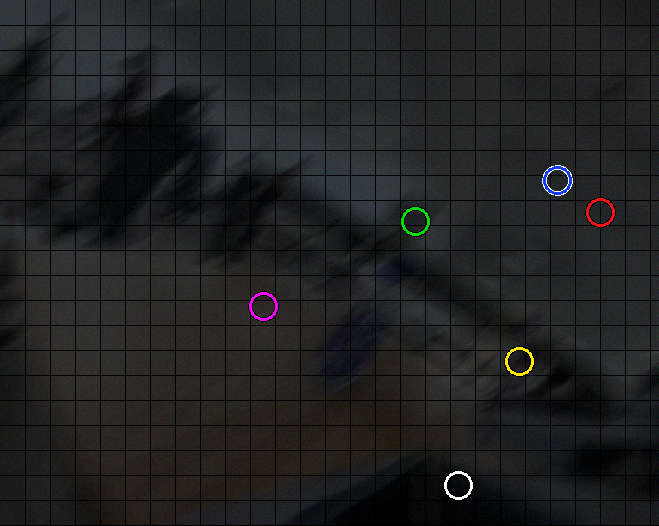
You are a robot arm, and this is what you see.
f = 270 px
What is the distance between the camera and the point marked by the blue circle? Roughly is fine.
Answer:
341 centimeters.
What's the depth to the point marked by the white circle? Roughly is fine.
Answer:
6 centimeters.
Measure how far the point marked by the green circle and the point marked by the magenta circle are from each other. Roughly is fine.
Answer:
527 centimeters.
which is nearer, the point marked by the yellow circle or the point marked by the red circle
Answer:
The point marked by the yellow circle.
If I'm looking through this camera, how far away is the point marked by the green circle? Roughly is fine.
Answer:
543 centimeters.
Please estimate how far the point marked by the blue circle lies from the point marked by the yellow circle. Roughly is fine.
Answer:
498 centimeters.
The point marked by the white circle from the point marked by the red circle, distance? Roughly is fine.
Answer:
531 centimeters.
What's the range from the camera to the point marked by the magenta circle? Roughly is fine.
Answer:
59 centimeters.
